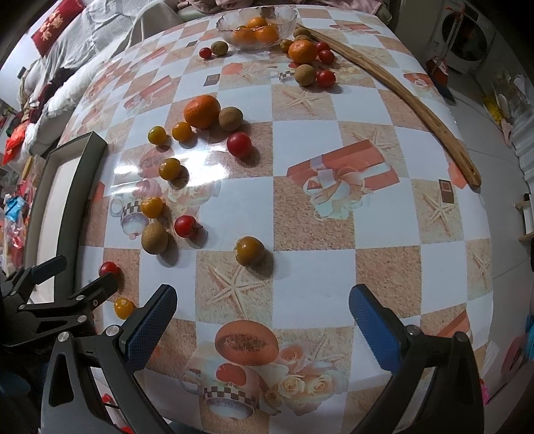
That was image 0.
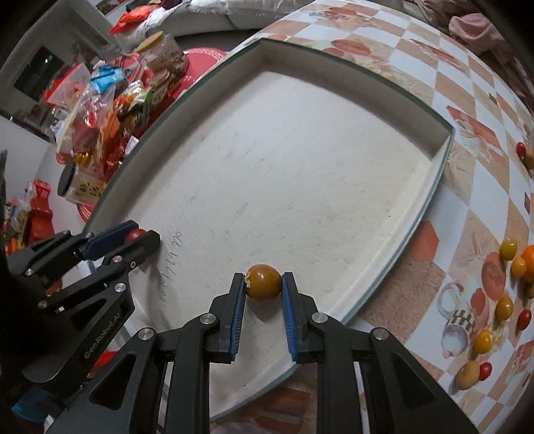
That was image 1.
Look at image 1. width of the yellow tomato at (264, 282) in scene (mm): 21
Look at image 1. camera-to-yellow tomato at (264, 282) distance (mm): 111
